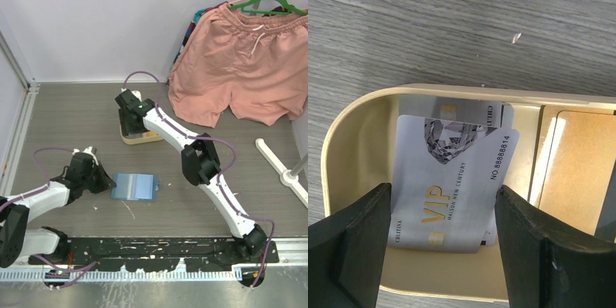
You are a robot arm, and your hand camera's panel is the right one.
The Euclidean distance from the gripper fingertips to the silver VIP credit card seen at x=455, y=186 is 14 millimeters.
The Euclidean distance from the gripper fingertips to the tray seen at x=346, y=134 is 56 millimeters.
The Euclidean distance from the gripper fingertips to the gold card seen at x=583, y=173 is 78 millimeters.
